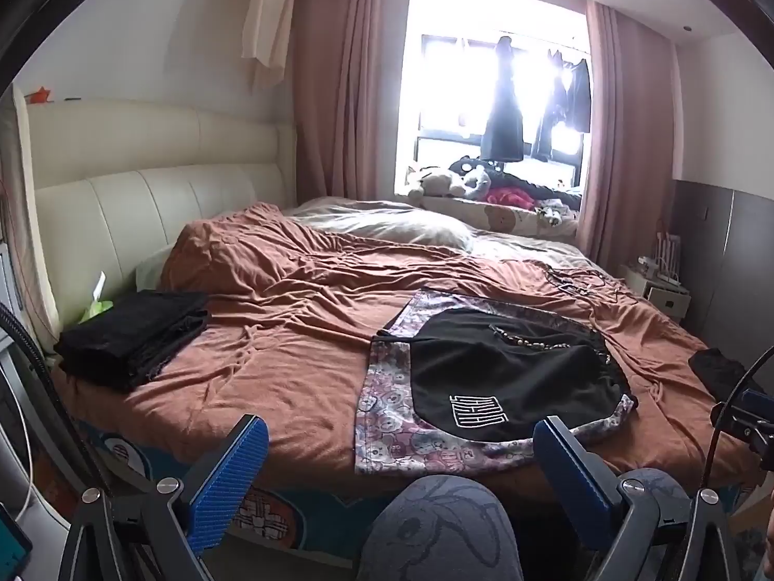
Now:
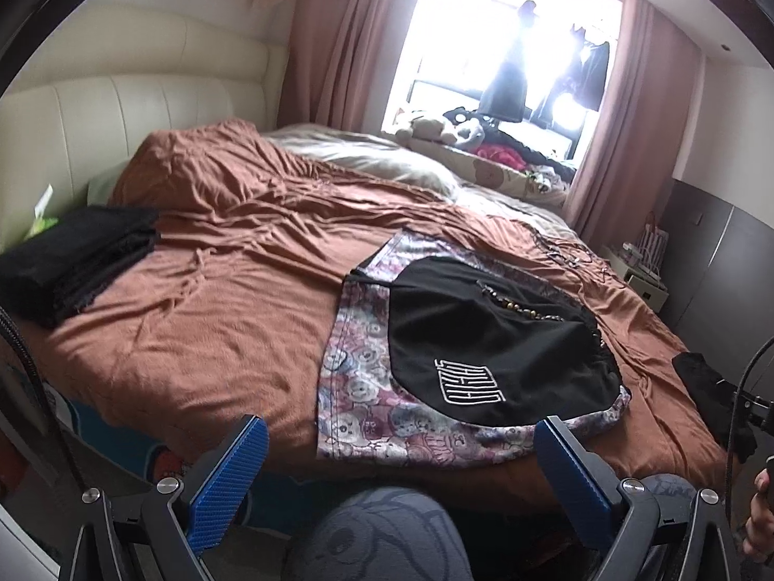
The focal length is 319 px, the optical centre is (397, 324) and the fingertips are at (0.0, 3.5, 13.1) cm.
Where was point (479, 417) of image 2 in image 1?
[486, 436]
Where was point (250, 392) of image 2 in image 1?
[302, 432]
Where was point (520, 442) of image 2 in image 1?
[521, 452]
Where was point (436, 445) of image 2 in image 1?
[449, 459]
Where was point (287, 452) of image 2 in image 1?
[332, 472]
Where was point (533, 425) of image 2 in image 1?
[533, 434]
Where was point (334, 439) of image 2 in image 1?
[368, 459]
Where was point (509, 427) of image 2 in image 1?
[512, 441]
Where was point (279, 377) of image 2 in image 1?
[324, 420]
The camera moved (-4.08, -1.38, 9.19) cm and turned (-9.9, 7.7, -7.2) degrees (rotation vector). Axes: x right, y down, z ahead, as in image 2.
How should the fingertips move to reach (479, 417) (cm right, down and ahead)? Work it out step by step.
Match in image 1: (486, 436)
Lens distortion: small
With the camera's turn undone = (486, 436) rotated by (9.9, -7.7, 7.2) degrees = (428, 382)
Disparity in x = 428 - 479 = -51 px
Pixels from centre = 428 - 397 = 31 px
Depth = (focal length * move right - pixels from centre * move ahead) / disparity = (319 * (-4.08) - 31 * 9.19) / (-51) = (-1301.52 - 284.89) / (-51) = -1586.41 / (-51) = 31.1 cm
Right of the camera: about 8.5 cm
Down from the camera: about 9.6 cm
Offset = (right, down, depth) - fingertips = (8.5, 9.6, 31.1) - (0.0, 3.5, 13.1) = (8.5, 6.1, 18.0) cm
Between the fingers? no
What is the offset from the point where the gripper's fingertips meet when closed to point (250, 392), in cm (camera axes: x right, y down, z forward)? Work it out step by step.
Match in image 1: (302, 432)
Lens distortion: too large to triangulate
Estimated depth: about 29.1 cm
Right of the camera: about -14.7 cm
Down from the camera: about 6.8 cm
Offset = (right, down, depth) - fingertips = (-14.7, 6.8, 29.1) - (0.0, 3.5, 13.1) = (-14.7, 3.3, 16.0) cm
Between the fingers? no
